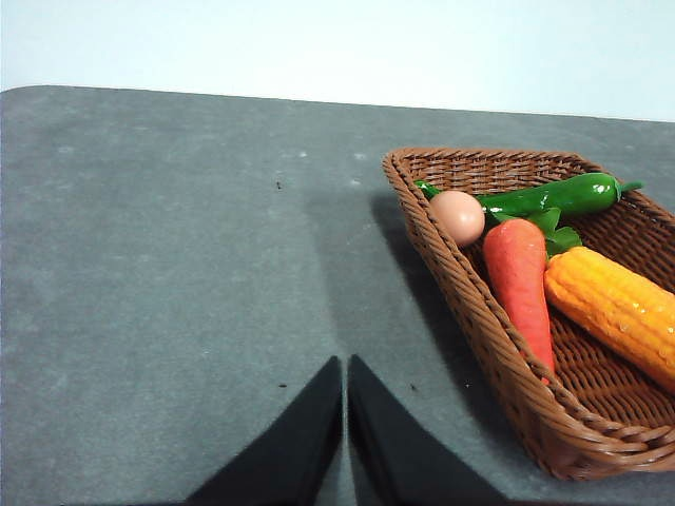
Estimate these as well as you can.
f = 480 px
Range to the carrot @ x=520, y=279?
0.301 m
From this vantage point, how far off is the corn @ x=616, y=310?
0.279 m
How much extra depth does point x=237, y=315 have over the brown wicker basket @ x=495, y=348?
0.085 m
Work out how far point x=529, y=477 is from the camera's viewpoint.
0.235 m
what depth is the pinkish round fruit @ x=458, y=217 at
0.355 m
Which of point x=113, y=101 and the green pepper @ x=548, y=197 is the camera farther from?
Point x=113, y=101
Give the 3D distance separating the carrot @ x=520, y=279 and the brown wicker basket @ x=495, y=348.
0.091 m
